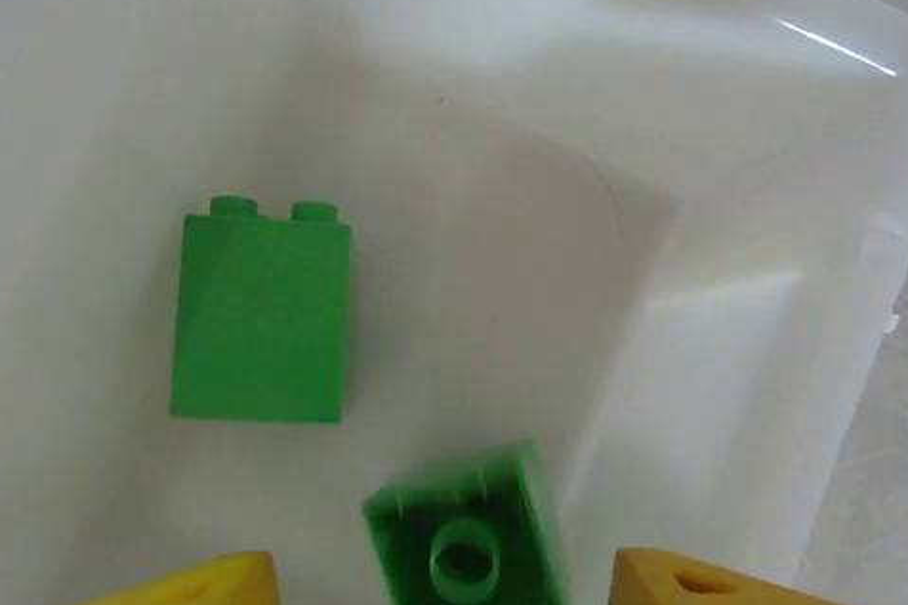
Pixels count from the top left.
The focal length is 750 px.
**Is the small green lego at (264, 283) to the right of the white tray at (628, 155) or to the left of it, in the image?**
left

**With the small green lego at (264, 283) as the fixed target, is the white tray at (628, 155) moved down or up in the image?**
down

